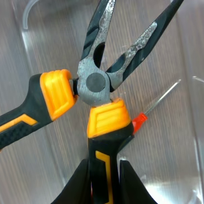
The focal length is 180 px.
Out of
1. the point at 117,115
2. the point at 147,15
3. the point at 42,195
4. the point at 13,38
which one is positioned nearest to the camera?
the point at 117,115

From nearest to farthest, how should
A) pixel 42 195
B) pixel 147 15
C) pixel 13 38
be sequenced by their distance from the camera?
pixel 147 15 → pixel 13 38 → pixel 42 195

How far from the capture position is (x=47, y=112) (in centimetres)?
7.8

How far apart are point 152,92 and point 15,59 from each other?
0.506 ft

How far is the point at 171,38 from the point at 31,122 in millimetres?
157

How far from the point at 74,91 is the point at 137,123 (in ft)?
0.418

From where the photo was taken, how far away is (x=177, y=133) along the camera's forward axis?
0.196 metres

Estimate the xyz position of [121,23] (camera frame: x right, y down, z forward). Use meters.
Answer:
(0.020, -0.079, 0.182)

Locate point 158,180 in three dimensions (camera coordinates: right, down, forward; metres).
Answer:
(0.065, 0.090, 0.208)

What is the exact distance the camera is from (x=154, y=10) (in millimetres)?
176

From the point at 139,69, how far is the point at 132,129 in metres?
0.118

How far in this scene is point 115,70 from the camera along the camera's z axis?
0.276 feet

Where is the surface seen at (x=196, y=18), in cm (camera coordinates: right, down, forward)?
(9.1, -8.1, 17.3)

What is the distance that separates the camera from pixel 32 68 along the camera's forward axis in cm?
20.4

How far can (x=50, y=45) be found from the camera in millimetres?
197

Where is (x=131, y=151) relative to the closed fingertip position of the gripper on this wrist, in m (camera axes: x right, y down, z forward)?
(0.032, 0.021, 0.111)

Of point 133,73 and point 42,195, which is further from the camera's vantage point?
point 42,195

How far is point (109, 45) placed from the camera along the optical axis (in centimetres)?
18.8

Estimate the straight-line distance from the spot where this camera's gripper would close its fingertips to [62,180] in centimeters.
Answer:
15.3

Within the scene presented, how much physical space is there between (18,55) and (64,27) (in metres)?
0.061

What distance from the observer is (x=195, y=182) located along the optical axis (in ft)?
0.660

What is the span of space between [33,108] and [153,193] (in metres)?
0.191

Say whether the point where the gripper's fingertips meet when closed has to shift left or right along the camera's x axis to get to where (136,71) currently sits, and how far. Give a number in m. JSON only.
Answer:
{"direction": "right", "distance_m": 0.034}

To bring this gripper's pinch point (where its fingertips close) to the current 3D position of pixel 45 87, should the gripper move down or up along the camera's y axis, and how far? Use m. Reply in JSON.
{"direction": "up", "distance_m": 0.040}

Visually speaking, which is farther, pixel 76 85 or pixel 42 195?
pixel 42 195

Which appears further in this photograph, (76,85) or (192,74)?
(192,74)

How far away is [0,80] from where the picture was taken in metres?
0.212
